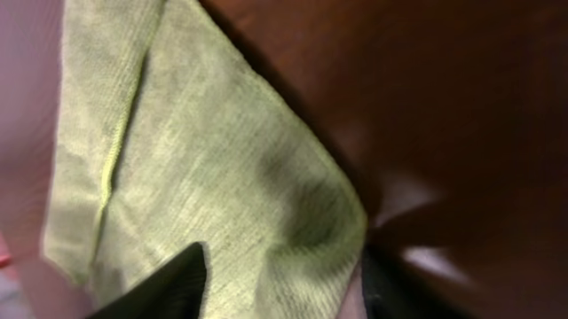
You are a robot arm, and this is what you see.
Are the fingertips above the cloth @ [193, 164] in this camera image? No.
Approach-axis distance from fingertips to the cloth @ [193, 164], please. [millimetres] 54mm.
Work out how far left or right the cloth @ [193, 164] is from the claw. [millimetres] Left: 43mm.
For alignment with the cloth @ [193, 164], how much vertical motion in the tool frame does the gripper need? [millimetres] Up: 10mm.
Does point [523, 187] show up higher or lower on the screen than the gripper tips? Higher.
